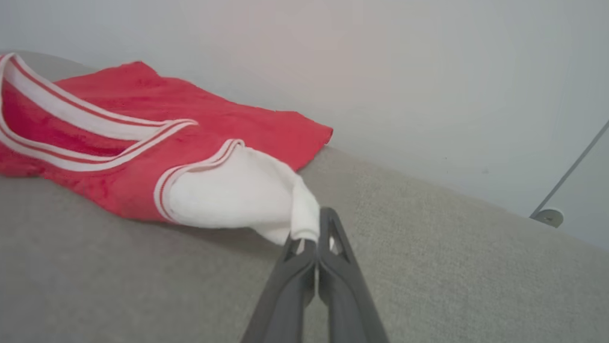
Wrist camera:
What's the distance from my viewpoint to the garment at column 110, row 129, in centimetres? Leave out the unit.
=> 23.8
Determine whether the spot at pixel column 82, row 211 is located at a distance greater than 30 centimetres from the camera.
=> nope
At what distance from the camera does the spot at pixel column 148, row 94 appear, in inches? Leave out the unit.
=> 13.9
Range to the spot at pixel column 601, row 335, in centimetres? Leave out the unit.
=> 21.7
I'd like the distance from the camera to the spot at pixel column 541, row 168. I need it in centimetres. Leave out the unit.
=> 42.9
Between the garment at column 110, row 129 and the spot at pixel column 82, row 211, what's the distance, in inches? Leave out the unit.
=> 2.6
